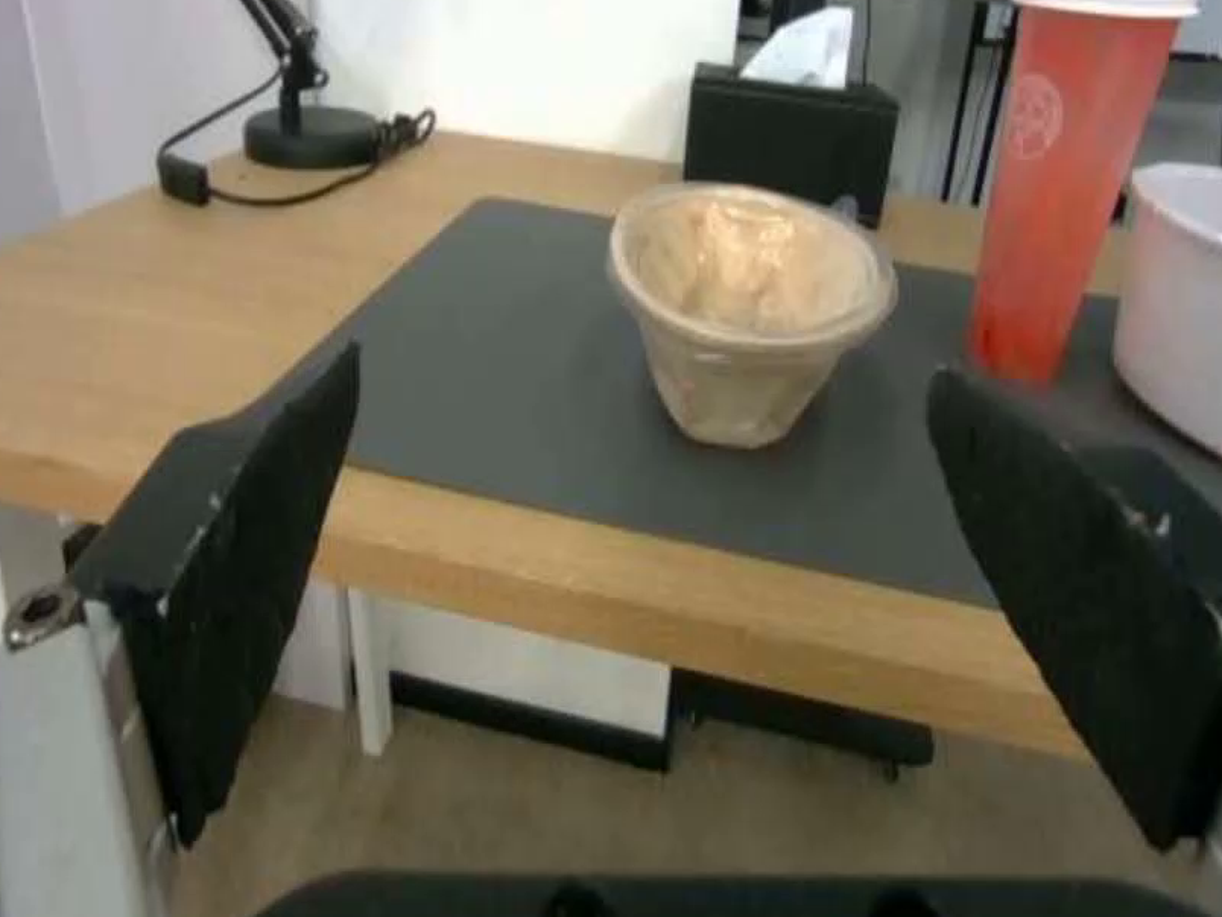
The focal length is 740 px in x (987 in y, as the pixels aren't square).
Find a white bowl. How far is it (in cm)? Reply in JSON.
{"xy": [750, 286], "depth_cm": 47.0}
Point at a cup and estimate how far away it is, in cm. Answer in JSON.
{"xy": [1099, 15], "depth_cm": 39.2}
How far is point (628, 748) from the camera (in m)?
1.22
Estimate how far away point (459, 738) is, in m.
1.24
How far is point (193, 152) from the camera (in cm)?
97.6
